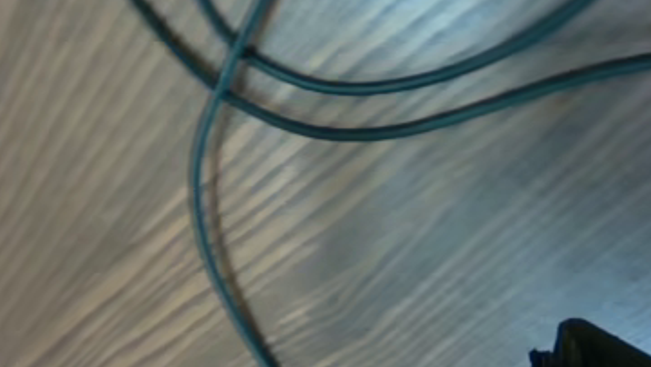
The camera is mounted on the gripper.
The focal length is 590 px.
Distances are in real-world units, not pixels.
- Measure the straight-line distance from the spot at pixel <494, 261> to the spot at pixel <284, 152>.
- Approximately 0.085 metres.
- What's the depth to the spot at pixel <494, 261>?
- Approximately 0.215 metres.
- Would you say the spot at pixel <94, 348> sits under 0.44 metres away from the camera?
- Yes.
